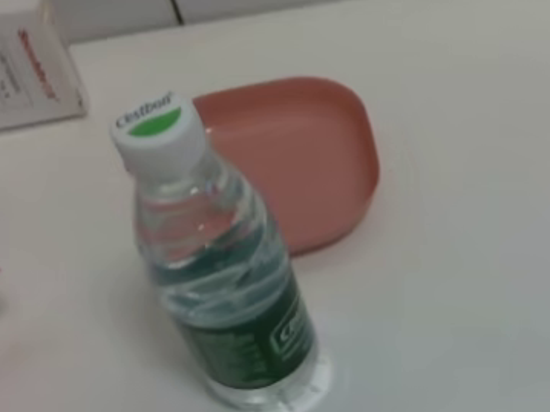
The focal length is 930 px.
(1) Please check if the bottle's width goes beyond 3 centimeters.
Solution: yep
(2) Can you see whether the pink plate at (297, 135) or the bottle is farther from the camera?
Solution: the pink plate
